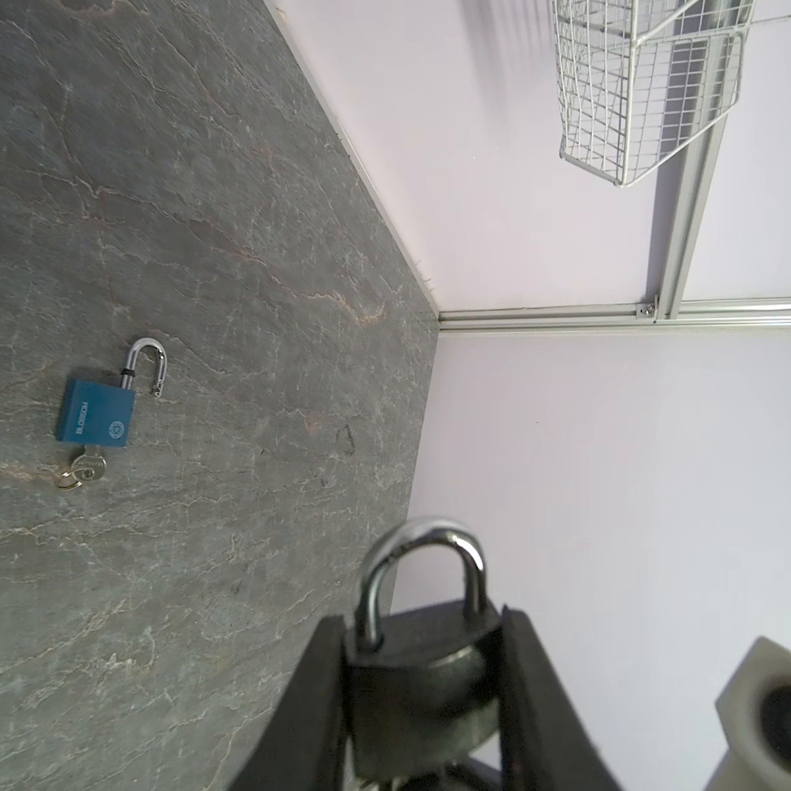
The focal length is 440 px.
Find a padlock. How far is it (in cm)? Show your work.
Location: (424, 710)
Endpoints: (345, 649), (495, 649)
Apparent span = 495 - 345 = 150 px
Real span ~ 2.8 cm
Depth = focal length * real span / apparent span = 440 * 2.8 / 150 = 8.2 cm
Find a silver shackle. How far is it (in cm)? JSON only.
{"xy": [424, 531], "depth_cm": 8.6}
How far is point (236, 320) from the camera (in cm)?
38.5
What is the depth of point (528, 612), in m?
0.677
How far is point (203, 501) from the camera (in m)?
0.357
